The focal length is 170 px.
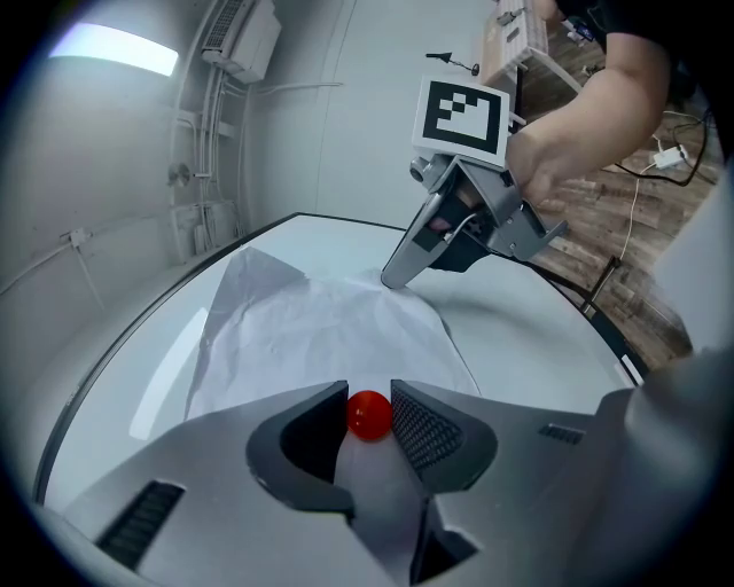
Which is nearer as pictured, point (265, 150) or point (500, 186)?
point (500, 186)

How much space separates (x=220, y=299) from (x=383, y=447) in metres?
0.167

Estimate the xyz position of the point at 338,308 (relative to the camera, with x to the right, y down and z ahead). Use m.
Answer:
(-0.027, 0.014, 0.165)

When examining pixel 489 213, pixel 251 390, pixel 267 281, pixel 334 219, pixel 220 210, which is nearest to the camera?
pixel 251 390

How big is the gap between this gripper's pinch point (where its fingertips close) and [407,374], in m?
0.027

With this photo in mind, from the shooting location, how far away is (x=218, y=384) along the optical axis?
8.6 centimetres

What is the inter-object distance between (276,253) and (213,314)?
6.21 inches

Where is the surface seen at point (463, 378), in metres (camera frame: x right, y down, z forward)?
(0.080, 0.070, 0.125)

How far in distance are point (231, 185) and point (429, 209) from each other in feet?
7.997

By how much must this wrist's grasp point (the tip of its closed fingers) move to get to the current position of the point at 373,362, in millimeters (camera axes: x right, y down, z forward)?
(-3, -1, 18)

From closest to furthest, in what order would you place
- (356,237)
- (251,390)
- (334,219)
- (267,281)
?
1. (251,390)
2. (267,281)
3. (356,237)
4. (334,219)

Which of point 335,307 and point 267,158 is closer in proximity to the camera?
point 335,307

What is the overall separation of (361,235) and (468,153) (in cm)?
31.1

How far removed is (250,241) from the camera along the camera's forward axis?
0.918 ft

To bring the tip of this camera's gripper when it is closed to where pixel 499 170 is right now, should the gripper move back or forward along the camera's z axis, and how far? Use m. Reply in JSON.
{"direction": "back", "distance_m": 0.023}

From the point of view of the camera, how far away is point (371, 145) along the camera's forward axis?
4.884 feet

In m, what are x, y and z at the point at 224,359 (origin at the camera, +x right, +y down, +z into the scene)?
(-0.103, 0.047, 0.100)

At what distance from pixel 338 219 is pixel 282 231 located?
20.0 centimetres

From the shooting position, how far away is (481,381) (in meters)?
0.124

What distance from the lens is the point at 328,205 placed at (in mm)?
1824

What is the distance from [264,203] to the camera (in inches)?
70.07

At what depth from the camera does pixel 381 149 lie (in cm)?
151.1

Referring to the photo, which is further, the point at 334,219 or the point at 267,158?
the point at 267,158

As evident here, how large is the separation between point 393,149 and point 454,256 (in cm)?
200.8

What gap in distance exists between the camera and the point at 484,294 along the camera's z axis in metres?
0.255

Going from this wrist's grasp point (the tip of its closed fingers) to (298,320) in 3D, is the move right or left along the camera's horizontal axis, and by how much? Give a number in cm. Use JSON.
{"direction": "left", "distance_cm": 6.8}

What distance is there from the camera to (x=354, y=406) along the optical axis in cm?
10.3
